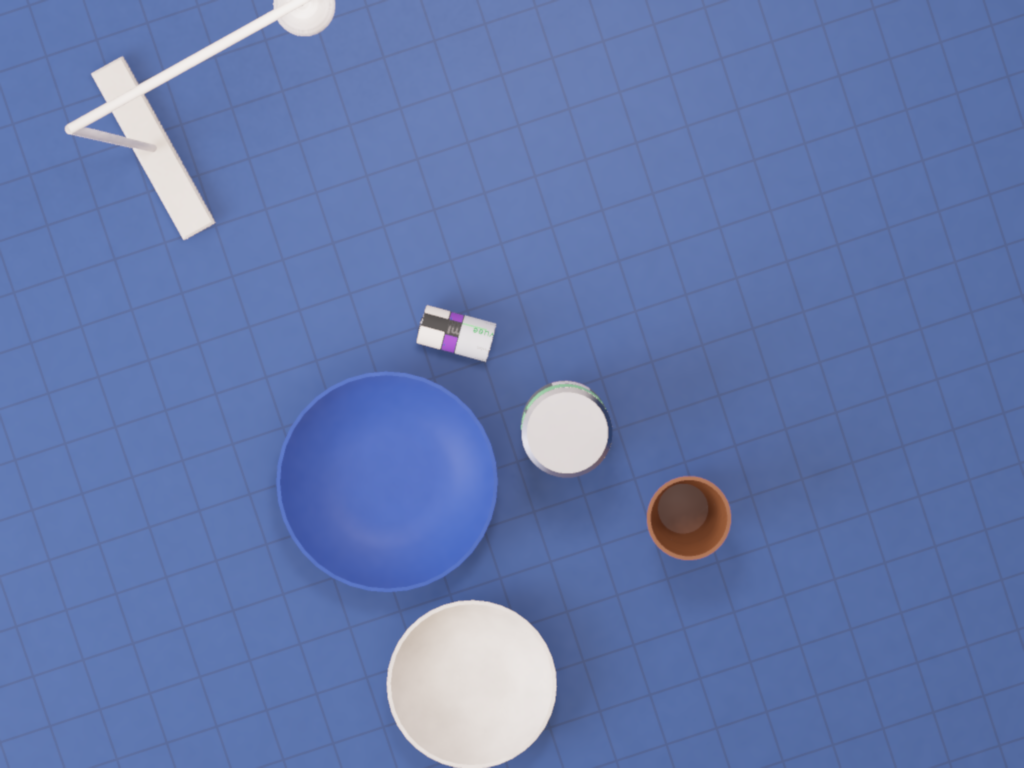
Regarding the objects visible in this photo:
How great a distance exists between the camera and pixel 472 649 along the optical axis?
2.41 meters

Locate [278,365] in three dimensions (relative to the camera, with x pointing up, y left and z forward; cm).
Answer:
(1.6, 19.9, 240.3)

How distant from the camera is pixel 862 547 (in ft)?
7.91

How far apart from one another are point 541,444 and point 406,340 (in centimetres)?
17.8

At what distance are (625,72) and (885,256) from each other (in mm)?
271

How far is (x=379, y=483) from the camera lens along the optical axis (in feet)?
7.89

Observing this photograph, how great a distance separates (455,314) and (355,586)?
244 mm

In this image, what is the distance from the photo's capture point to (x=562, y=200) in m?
2.40

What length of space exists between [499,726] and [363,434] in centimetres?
27.6

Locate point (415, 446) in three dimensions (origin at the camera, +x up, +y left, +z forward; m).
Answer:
(-0.053, 0.082, 2.403)

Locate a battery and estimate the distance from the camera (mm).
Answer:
(456,333), 2369 mm

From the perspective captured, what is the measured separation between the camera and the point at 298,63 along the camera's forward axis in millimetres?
2390

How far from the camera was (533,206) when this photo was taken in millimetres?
2396

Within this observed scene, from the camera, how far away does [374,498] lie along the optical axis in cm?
240.5

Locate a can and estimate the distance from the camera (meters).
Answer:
(566, 429), 2.296 meters

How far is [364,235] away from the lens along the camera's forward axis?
2397 mm
